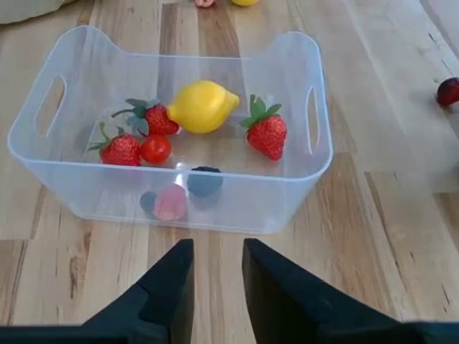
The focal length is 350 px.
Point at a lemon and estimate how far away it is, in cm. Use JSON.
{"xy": [203, 107], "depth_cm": 27.6}
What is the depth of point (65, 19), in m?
0.424
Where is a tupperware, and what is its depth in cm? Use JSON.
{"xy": [174, 139], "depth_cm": 31.5}
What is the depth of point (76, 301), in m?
0.240
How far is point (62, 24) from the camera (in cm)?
42.0
